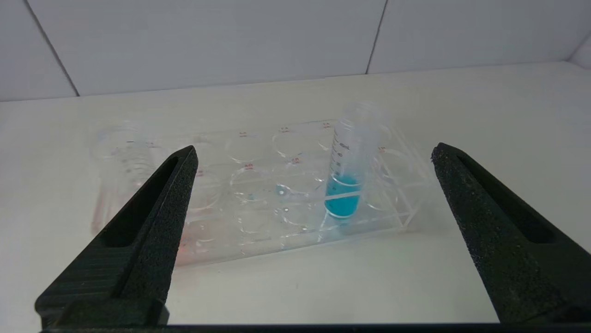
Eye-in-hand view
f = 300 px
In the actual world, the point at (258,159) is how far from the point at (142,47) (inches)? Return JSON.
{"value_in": 7.8}

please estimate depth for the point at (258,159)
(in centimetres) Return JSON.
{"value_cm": 33.7}

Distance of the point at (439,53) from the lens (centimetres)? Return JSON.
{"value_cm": 47.2}

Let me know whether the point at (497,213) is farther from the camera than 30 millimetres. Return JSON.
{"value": true}

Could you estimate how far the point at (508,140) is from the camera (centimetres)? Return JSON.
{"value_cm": 39.8}

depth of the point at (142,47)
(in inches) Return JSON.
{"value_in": 14.0}

